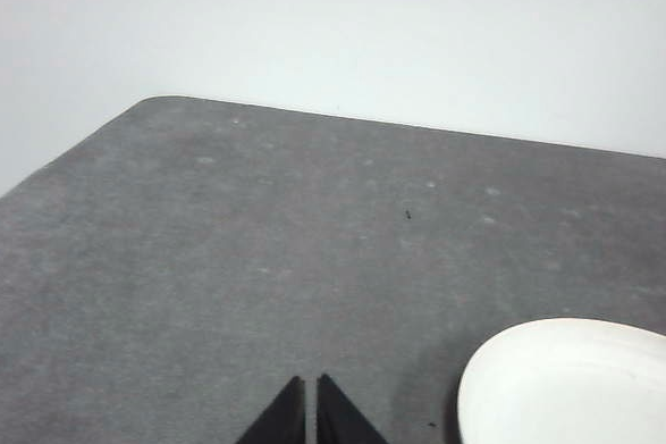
How should I move, left or right, to get my gripper in line with the white plate at (561,403)?
=> right
The white plate at (561,403) is how far from the camera?
=> 11.6 inches
What's the vertical misalignment between the gripper heading and the white plate at (561,403), seen in the wrist cam?
=> down: 4.1 inches
